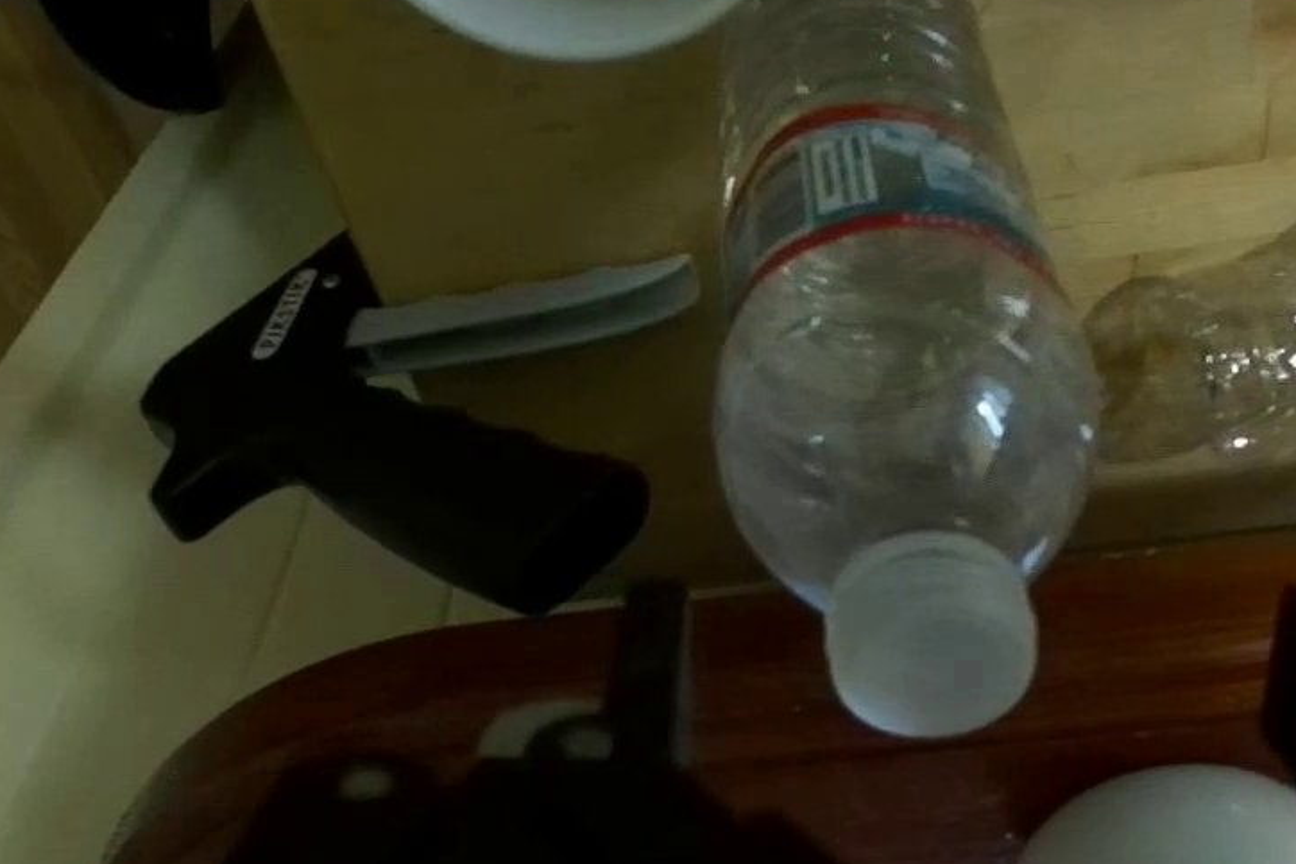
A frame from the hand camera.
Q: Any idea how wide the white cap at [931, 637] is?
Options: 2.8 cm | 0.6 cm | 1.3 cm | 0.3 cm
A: 2.8 cm
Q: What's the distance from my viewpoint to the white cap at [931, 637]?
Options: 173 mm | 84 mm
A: 173 mm
